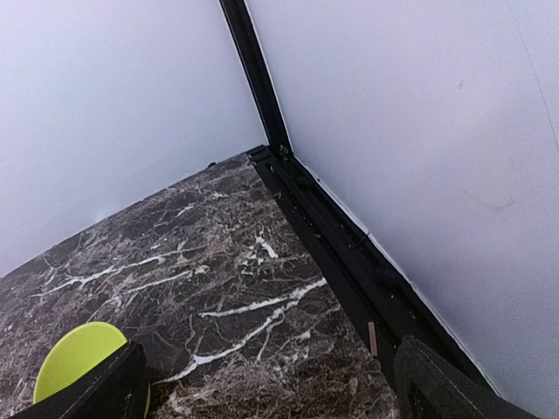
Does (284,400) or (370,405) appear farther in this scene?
(284,400)

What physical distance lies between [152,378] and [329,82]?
308 mm

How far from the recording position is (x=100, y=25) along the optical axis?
33.4 centimetres

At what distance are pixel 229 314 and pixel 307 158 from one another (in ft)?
0.890

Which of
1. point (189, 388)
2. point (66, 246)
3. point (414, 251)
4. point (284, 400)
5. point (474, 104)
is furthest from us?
point (66, 246)

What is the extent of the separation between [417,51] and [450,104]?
34mm

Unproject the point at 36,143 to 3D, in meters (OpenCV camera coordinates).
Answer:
(-0.392, -0.111, 0.384)

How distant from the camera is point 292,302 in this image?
242 mm

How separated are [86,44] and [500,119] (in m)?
0.493

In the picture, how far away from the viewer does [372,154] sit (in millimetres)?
241

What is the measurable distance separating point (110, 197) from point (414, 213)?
478 millimetres

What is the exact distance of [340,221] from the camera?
349 millimetres

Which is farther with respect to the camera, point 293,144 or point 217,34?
point 293,144

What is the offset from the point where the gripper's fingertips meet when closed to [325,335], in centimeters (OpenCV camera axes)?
(4.0, 4.2, 11.5)

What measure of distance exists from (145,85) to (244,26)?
6.89 inches

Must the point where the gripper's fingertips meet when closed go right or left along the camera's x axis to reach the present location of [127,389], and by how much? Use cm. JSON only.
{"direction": "left", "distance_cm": 4.8}

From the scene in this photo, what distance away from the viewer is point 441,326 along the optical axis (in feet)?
0.668

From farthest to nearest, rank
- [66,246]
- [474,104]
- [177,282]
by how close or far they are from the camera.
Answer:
[66,246], [177,282], [474,104]

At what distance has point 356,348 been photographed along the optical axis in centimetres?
19.3

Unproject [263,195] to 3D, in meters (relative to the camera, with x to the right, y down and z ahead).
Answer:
(-0.010, -0.018, 0.372)

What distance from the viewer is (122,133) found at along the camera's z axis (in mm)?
434

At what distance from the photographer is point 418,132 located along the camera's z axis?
0.542ft

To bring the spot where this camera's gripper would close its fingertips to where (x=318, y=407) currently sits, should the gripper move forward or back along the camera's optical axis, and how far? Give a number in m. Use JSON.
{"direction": "forward", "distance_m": 0.075}

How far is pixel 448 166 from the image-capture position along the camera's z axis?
0.151 meters

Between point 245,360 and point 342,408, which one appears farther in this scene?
point 245,360

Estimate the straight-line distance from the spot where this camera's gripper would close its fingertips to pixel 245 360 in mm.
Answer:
135

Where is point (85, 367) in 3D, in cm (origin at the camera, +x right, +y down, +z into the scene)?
(-16.9, 14.2, 21.0)
